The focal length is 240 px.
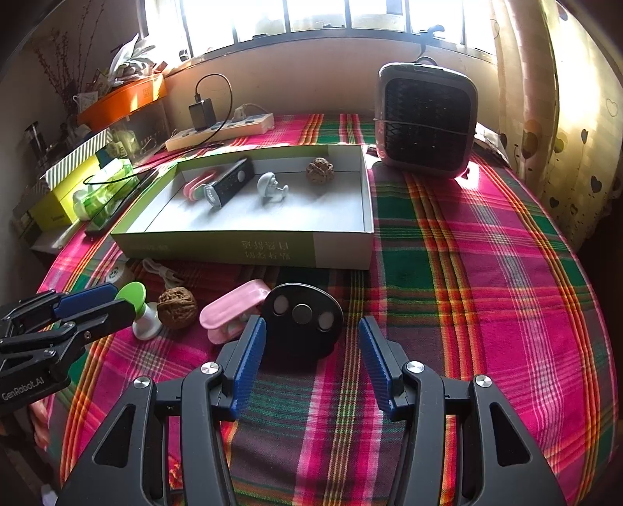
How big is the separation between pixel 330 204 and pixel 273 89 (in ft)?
1.519

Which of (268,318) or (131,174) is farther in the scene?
(131,174)

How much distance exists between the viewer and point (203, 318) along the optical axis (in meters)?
0.126

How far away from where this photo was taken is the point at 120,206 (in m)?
0.273

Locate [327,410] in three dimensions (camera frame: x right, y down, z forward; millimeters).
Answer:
(9, 79, 109)

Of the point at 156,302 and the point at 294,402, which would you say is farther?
the point at 156,302

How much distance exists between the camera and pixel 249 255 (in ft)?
0.562

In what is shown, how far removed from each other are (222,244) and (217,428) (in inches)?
5.25

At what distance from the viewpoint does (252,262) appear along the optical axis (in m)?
0.177

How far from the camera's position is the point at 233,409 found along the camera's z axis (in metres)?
0.063

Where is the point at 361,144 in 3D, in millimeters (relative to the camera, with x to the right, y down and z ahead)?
(80, -181, 333)

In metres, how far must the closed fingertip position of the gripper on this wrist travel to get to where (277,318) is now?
0.020

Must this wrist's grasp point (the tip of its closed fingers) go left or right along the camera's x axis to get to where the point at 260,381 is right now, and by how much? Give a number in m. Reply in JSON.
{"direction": "left", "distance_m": 0.029}

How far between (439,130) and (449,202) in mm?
80

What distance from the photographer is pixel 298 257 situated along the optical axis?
16.7 cm

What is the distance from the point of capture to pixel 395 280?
16.0 cm

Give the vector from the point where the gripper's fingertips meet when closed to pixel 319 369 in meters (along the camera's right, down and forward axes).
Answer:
(0.004, 0.025, -0.004)

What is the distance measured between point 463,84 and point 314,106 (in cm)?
42.1

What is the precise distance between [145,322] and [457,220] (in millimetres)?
282

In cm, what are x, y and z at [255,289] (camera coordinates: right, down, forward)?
(-3.3, 1.7, 14.1)

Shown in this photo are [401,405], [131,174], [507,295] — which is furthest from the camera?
[131,174]

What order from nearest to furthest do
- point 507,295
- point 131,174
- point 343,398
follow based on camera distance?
1. point 343,398
2. point 507,295
3. point 131,174

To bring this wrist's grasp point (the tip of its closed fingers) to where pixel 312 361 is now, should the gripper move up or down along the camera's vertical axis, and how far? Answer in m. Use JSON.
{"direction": "down", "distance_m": 0.021}

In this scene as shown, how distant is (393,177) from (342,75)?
37.9 centimetres

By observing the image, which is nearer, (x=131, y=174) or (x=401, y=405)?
(x=401, y=405)

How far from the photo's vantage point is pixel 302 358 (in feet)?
0.411

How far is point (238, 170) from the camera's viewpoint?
0.248 metres
